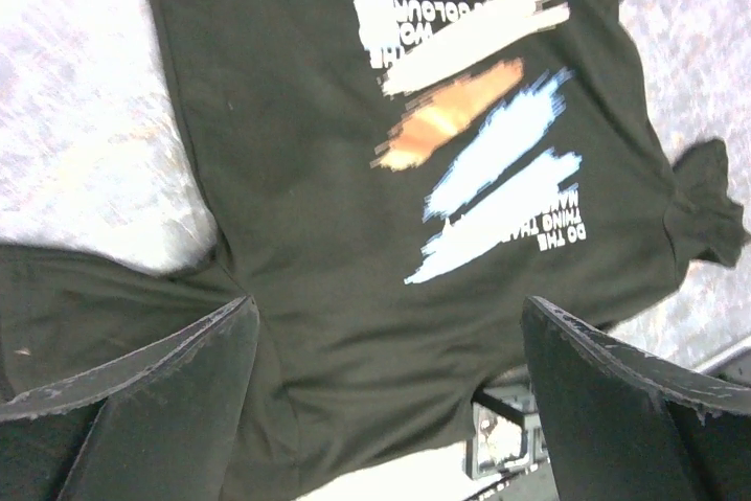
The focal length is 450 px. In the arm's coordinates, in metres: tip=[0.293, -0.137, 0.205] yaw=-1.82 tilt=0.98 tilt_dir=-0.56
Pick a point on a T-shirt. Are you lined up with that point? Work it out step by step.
T-shirt: pixel (435, 176)
Spot straight below the gripper: (282, 285)
Error right in the image ≈ 0.125 m
Error up in the image ≈ 0.086 m
Image right, in the arm's axes = (cos(yaw), sin(yaw)) = (cos(-1.82), sin(-1.82)) = (-0.247, -0.969)
Image up, in the arm's axes = (-sin(yaw), cos(yaw)) = (0.969, -0.247)
Move = error right × image right + error up × image up = 0.125 × (-0.247, -0.969) + 0.086 × (0.969, -0.247) = (0.052, -0.142) m
New position = tip + move = (0.293, -0.137) + (0.052, -0.142) = (0.345, -0.279) m
Distance to move = √(0.052² + (-0.142)²) = 0.151 m
Lined up (within 0.02 m)? 0.151 ≥ 0.02, so no
